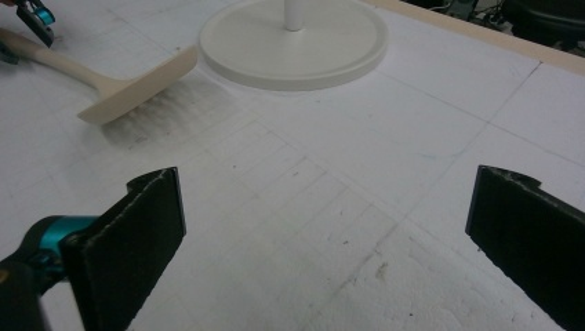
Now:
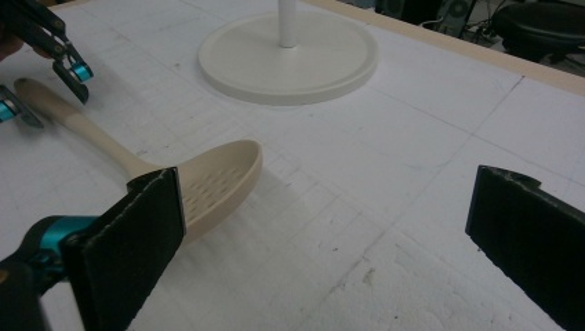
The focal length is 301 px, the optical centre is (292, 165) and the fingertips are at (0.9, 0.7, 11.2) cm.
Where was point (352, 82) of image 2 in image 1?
[361, 67]
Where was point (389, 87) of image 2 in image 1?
[400, 73]
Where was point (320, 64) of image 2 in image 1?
[328, 48]
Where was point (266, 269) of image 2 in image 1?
[273, 263]
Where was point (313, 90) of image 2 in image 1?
[321, 75]
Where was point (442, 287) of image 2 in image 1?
[459, 283]
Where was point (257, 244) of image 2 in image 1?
[262, 237]
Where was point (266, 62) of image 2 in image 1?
[271, 46]
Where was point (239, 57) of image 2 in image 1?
[242, 40]
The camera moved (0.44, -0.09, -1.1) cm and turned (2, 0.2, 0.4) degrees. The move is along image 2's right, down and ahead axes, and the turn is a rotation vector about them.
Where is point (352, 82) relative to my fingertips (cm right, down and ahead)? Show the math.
Match in image 1: (361, 67)
Lens distortion: small
Without the rotation = (361, 67) rotated by (-2, -0.2, -0.4) degrees = (359, 78)
Disparity in x = 359 - 352 = 7 px, too small to triangulate
Depth by eye ≈ 29.5 cm
Right of the camera = (x - centre x) × depth / focal length = (352 - 292) × 29.5 / 301 = 5.9 cm
Down from the camera = (y - centre y) × depth / focal length = (82 - 165) × 29.5 / 301 = -8.1 cm
From the fingertips = (right, down, depth) - fingertips = (5.9, -8.1, 29.5) - (0.9, 0.7, 11.2) = (5.0, -8.8, 18.3) cm
Between the fingers? no
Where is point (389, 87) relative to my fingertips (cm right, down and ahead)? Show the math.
Match in image 1: (400, 73)
Lens distortion: small
Without the rotation = (400, 73) rotated by (-2, -0.2, -0.4) degrees = (397, 84)
Disparity in x = 397 - 389 = 8 px, too small to triangulate
Depth by eye ≈ 30.5 cm
Right of the camera = (x - centre x) × depth / focal length = (389 - 292) × 30.5 / 301 = 9.8 cm
Down from the camera = (y - centre y) × depth / focal length = (87 - 165) × 30.5 / 301 = -7.9 cm
From the fingertips = (right, down, depth) - fingertips = (9.8, -7.9, 30.5) - (0.9, 0.7, 11.2) = (8.9, -8.6, 19.3) cm
Between the fingers? no
